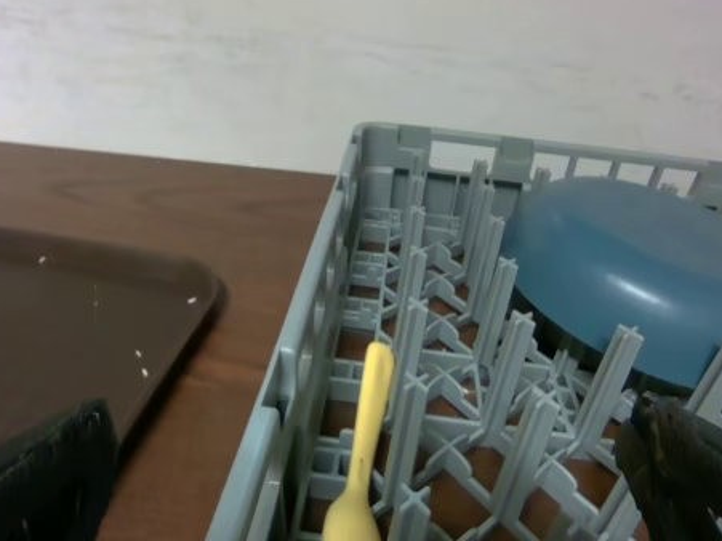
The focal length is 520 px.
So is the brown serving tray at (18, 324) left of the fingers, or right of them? left
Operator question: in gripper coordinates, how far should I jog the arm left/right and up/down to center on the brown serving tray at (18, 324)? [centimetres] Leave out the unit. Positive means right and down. -23.3, 11.9
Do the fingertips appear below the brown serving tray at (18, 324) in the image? yes
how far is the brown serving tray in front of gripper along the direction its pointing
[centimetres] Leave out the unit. 22.4
